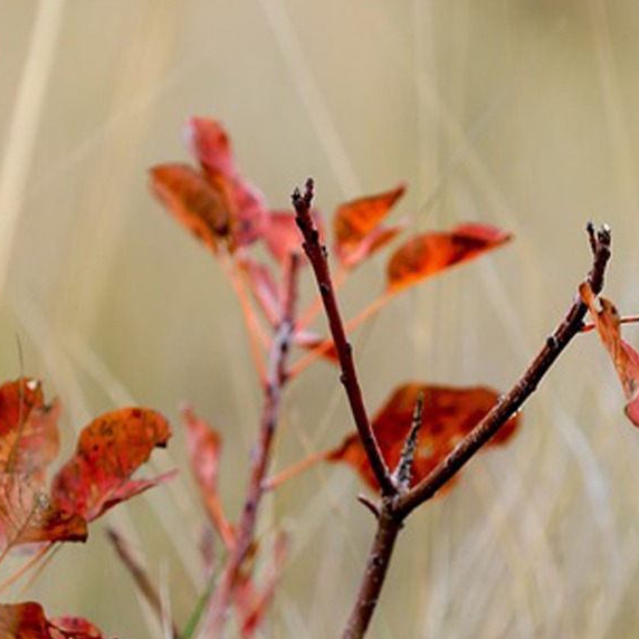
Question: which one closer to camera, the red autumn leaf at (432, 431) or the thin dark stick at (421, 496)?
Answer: The thin dark stick

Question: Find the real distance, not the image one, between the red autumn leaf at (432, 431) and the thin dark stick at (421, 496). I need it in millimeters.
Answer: About 136 mm

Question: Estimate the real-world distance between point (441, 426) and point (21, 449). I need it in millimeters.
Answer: About 145 mm

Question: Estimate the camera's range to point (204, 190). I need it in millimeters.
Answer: About 839 mm

